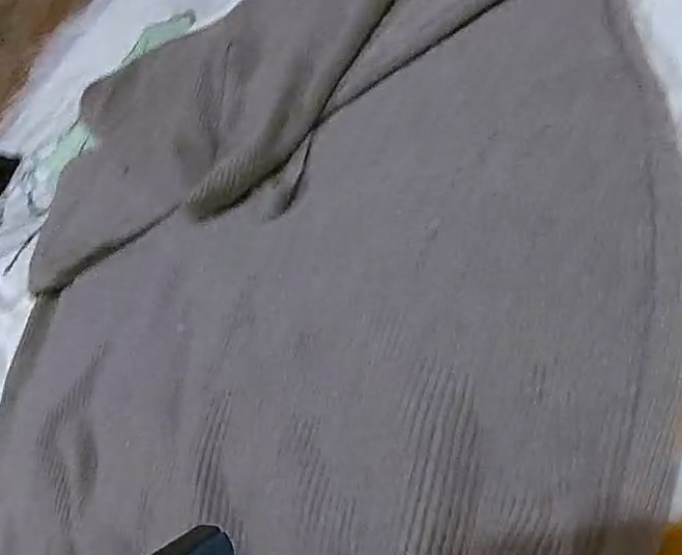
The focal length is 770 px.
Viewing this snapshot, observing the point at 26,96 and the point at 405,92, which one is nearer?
the point at 405,92

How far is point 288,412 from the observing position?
0.823ft

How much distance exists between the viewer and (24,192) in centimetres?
73.7

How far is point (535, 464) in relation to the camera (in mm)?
175

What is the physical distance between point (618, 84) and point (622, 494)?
0.13m

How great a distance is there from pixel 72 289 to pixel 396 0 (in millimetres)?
264

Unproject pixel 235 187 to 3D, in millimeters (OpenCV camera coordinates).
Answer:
(-51, -43, 363)

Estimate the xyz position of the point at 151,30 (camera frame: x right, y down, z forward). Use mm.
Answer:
(-202, -255, 757)

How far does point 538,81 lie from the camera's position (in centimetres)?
24.9

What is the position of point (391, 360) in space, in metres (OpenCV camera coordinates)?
(0.015, 0.025, 0.228)

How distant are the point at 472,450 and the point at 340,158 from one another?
16.2cm

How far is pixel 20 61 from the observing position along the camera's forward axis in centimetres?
117.7

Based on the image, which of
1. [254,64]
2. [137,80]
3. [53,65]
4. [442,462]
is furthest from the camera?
[53,65]

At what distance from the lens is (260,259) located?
1.040 ft

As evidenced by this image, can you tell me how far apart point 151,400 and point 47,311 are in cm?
19.5

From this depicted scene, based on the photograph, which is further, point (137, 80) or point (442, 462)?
point (137, 80)

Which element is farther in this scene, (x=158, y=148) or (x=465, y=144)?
(x=158, y=148)

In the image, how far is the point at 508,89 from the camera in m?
0.26

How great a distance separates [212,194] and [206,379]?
0.11 metres

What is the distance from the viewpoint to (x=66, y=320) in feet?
1.45

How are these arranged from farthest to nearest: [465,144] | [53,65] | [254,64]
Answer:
1. [53,65]
2. [254,64]
3. [465,144]

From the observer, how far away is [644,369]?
16.5 centimetres

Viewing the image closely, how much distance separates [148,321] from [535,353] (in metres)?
0.22
